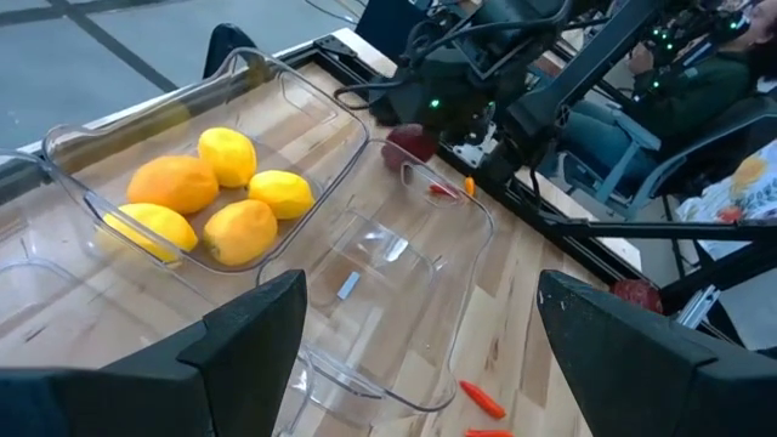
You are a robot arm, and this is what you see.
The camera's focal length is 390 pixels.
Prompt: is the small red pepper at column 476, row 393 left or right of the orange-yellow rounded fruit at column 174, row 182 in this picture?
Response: right

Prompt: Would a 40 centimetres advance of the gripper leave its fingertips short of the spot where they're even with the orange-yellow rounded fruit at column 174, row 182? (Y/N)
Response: N

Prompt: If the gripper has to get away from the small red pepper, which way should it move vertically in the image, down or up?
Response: up

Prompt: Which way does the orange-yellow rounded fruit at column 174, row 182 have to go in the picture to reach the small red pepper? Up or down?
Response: down

